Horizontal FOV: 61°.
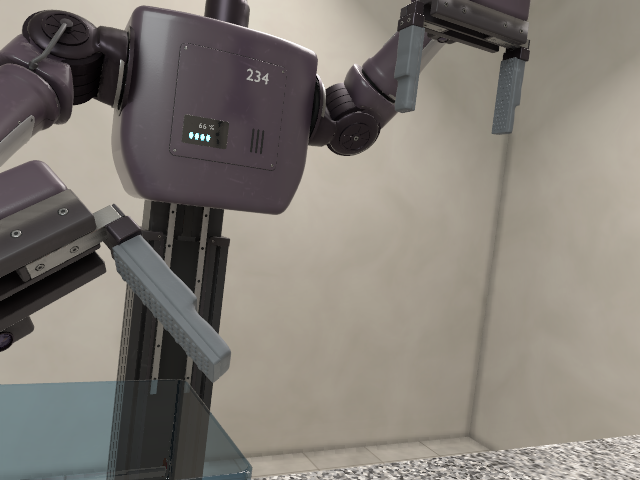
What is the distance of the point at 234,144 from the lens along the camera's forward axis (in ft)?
2.613

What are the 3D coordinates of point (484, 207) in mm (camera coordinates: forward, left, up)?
(2575, -780, 154)

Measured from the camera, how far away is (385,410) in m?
2.426

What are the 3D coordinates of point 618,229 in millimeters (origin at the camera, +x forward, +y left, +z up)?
(2057, -1132, 40)

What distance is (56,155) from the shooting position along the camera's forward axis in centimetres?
175.9

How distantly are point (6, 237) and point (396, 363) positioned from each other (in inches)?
91.37

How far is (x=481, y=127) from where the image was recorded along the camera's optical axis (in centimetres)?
252.3

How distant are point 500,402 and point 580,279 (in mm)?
703

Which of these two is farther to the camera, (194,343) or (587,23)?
(587,23)

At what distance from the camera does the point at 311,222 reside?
2182mm

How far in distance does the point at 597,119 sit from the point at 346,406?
157.0cm

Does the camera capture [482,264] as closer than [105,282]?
No

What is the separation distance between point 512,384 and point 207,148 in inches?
83.03

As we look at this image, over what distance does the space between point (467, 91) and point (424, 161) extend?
0.396 m

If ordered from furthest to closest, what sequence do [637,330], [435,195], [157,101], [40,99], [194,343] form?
[435,195] > [637,330] > [157,101] > [40,99] > [194,343]

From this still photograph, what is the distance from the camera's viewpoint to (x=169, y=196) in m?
0.769

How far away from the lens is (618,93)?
6.915ft

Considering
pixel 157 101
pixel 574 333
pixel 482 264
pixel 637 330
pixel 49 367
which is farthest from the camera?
pixel 482 264

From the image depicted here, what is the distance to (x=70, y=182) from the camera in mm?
1784

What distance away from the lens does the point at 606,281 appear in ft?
6.832

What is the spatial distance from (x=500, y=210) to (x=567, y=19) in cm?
87.8

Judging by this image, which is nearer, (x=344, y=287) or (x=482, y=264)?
(x=344, y=287)

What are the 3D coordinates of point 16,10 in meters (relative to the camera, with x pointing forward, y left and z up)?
(1.675, 0.936, 0.708)
